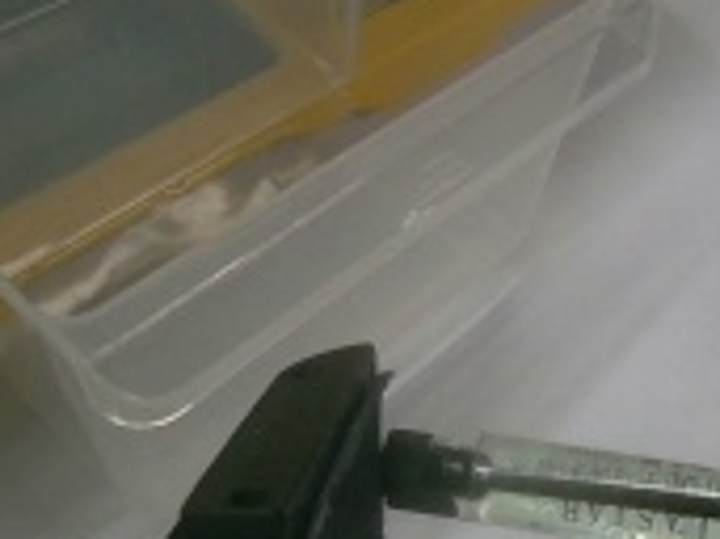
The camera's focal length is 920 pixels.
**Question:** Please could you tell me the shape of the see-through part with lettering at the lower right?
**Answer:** Long, straight tube

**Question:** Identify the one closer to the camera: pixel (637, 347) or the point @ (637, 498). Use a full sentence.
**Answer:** Between pixel (637, 347) and the point @ (637, 498), the one that comes first in depth is the point @ (637, 498).

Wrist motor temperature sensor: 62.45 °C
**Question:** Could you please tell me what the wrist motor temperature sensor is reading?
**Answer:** The wrist motor temperature sensor reads 62.45 °C.

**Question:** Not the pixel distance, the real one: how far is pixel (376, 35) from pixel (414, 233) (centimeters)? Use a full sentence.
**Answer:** The actual distance between pixel (376, 35) and pixel (414, 233) is close to 11.5 cm.

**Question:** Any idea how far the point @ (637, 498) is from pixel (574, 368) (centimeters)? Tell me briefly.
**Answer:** From the point @ (637, 498) to pixel (574, 368) it is 15.8 cm.

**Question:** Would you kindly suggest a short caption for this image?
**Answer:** Gripper beside a clear plastic container

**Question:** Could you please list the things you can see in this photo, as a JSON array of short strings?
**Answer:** ["clear plastic container", "yellow-brown object with a grey-green panel", "black gripper part", "clear tube with printed lettering and a dark rod inside", "white surface"]

